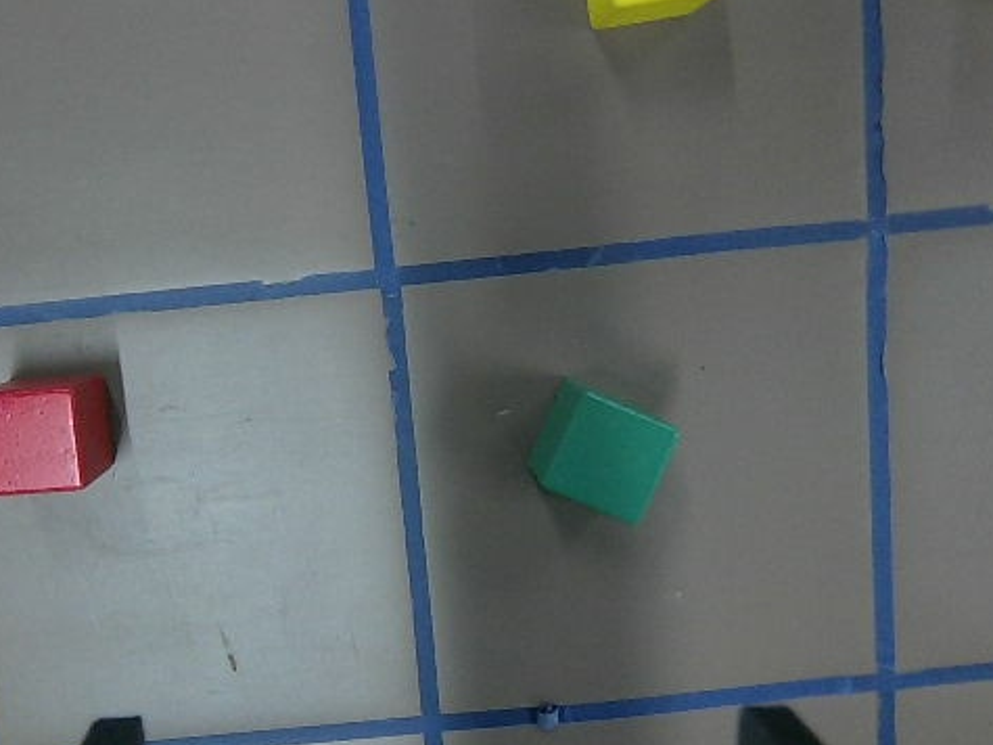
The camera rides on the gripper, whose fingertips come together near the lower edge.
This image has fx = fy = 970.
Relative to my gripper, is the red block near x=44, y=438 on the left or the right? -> left
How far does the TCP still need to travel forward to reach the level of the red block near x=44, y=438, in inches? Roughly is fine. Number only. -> 11
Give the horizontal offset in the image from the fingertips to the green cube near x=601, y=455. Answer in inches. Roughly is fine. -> right: 4
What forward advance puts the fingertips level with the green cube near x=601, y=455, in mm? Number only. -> 284
